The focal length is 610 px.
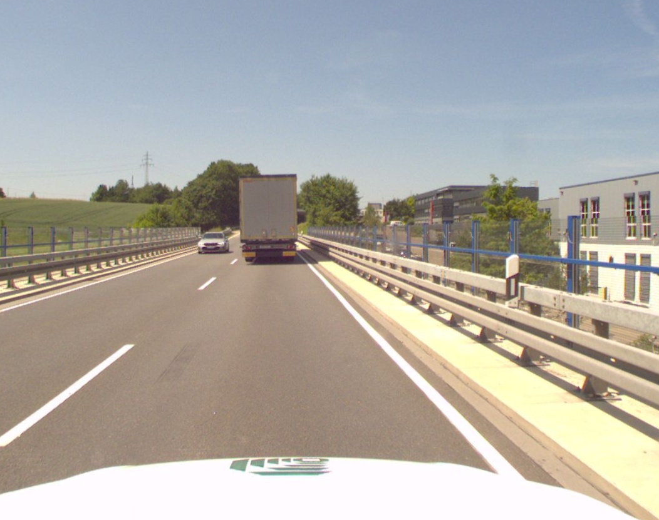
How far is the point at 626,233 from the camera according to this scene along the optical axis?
3029 inches

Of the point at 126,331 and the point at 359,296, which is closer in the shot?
the point at 126,331

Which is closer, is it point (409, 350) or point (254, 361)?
point (254, 361)

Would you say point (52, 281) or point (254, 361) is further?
point (52, 281)

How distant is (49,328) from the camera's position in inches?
386

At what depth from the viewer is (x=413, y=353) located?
7828 mm

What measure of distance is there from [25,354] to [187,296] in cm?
685

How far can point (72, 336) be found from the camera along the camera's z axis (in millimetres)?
8840

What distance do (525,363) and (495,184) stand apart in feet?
66.1

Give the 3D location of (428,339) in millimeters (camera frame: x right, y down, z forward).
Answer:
(1255, 1028, 8275)

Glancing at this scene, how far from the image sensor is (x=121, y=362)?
23.5 feet

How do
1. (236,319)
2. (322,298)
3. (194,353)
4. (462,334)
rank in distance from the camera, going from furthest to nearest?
(322,298)
(236,319)
(462,334)
(194,353)

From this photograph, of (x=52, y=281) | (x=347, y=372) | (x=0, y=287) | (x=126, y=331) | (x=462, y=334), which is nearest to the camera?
(x=347, y=372)

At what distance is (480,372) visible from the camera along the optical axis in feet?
21.1

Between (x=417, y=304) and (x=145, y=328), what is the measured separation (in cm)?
515

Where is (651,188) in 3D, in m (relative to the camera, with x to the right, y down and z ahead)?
(35.38, -8.09, 71.49)

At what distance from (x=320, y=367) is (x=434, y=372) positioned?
50.0 inches

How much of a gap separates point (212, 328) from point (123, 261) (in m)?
18.9

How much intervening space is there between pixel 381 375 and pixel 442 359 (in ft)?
3.16

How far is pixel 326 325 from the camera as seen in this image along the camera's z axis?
10022 mm

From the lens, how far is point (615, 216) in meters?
79.3

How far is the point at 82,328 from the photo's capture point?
980 cm

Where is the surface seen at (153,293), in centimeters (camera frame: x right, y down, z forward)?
(-452, 84, 1501)
